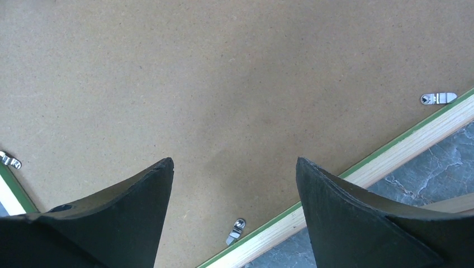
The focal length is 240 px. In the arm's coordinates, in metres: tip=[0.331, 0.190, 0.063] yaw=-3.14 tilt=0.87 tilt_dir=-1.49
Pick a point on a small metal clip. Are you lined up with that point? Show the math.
Small metal clip: pixel (17, 164)
Going straight down, the gripper lands at: (239, 155)
Error right in the image ≈ -0.198 m
Error up in the image ≈ -0.010 m
Image right, in the arm's axes = (cos(yaw), sin(yaw)) = (cos(-3.14), sin(-3.14)) = (-1.000, -0.002)
Image up, in the arm's axes = (-sin(yaw), cos(yaw)) = (0.002, -1.000)
Move = error right × image right + error up × image up = -0.198 × (-1.000, -0.002) + (-0.010) × (0.002, -1.000) = (0.198, 0.010) m
Goal = tip + move = (0.331, 0.190) + (0.198, 0.010) = (0.529, 0.200) m
Distance to move = √(0.198² + 0.010²) = 0.198 m
Lined up (within 0.02 m)? 0.198 ≥ 0.02, so no
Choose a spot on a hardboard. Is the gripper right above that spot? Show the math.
Hardboard: pixel (232, 86)
Going straight down, the gripper lands at: (239, 155)
Error right in the image ≈ -0.005 m
Error up in the image ≈ 0.055 m
Image right, in the arm's axes = (cos(yaw), sin(yaw)) = (cos(-3.14), sin(-3.14)) = (-1.000, -0.002)
Image up, in the arm's axes = (-sin(yaw), cos(yaw)) = (0.002, -1.000)
Move = error right × image right + error up × image up = -0.005 × (-1.000, -0.002) + 0.055 × (0.002, -1.000) = (0.005, -0.055) m
Goal = tip + move = (0.331, 0.190) + (0.005, -0.055) = (0.336, 0.135) m
Distance to move = √(0.005² + (-0.055)²) = 0.055 m
Lined up (within 0.02 m)? 0.055 ≥ 0.02, so no
